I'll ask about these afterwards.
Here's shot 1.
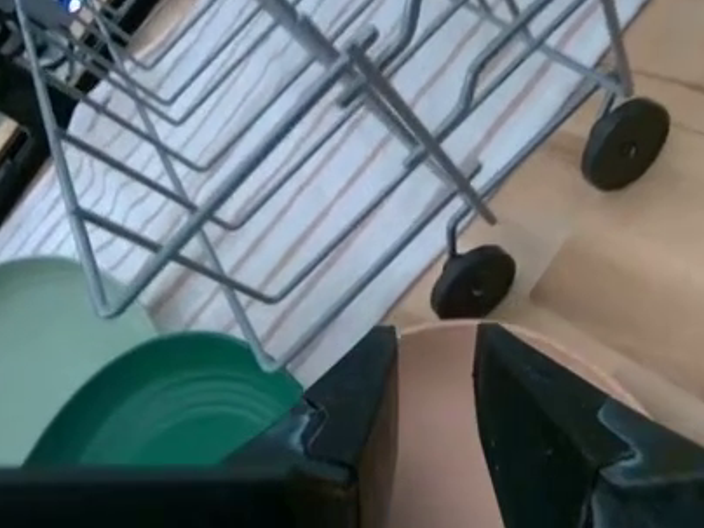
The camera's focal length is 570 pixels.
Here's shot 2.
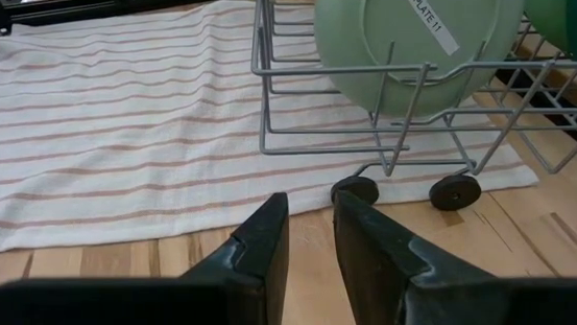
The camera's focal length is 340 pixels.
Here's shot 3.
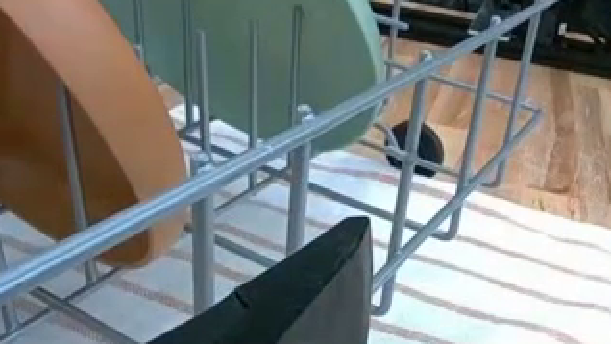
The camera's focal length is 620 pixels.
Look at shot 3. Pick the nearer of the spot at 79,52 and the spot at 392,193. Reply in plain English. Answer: Between the spot at 79,52 and the spot at 392,193, the one closer to the camera is the spot at 79,52.
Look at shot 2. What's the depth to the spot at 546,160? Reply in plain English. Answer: Measured from the camera, the spot at 546,160 is 38.0 centimeters away.
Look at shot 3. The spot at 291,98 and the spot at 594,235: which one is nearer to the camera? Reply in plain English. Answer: Out of the spot at 291,98 and the spot at 594,235, closest to the camera is the spot at 291,98.
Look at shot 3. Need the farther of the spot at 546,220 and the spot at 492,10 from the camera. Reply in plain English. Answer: Given the spot at 546,220 and the spot at 492,10, the farther one from the lens is the spot at 492,10.
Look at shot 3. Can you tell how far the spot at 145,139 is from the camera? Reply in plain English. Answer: The distance between the camera and the spot at 145,139 comes out to 19.1 centimeters.
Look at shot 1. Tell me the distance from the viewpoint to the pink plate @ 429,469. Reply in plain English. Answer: The distance between the camera and the pink plate @ 429,469 comes out to 27.0 centimeters.
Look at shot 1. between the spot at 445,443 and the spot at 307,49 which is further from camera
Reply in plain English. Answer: Depth comparison of the spot at 445,443 and the spot at 307,49: the farther is the spot at 307,49.
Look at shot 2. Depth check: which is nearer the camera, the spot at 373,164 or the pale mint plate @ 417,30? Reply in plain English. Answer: Checking the spot at 373,164 against the pale mint plate @ 417,30, the one with less depth is the pale mint plate @ 417,30.
